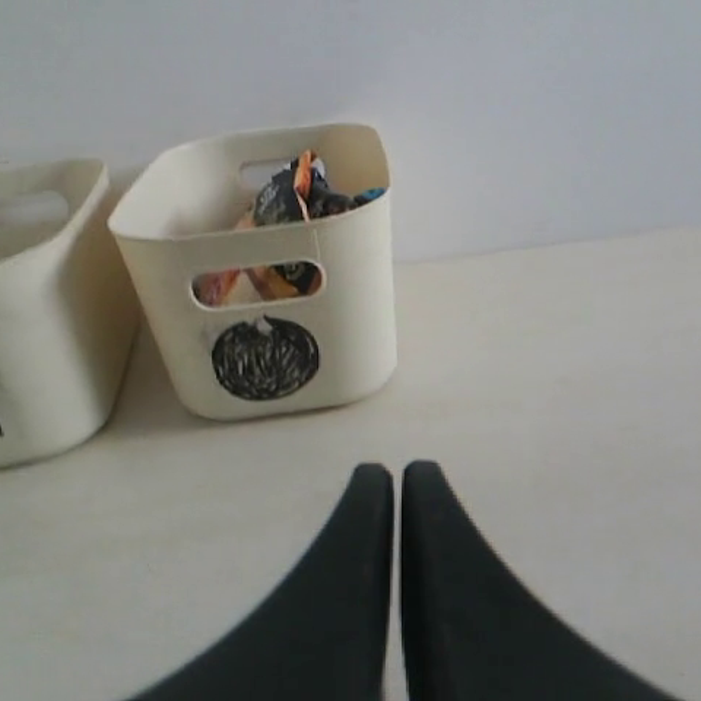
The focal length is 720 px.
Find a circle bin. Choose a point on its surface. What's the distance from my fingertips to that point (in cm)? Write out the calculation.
Where the fingertips would meet: pixel (400, 511), depth ≈ 12.0 cm
Circle bin: pixel (174, 219), depth ≈ 58.1 cm
Forward = object depth − fingertip depth = 58.1 − 12.0 = 46.1 cm
Right of the fingertips ≈ -18.4 cm
Down from the fingertips ≈ -11.2 cm
Distance = √(forward² + right² + down²) = √(46.1² + (-18.4)² + (-11.2)²) = 50.9 cm
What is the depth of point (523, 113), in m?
0.624
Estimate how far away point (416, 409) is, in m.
0.476
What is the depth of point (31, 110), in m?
0.602
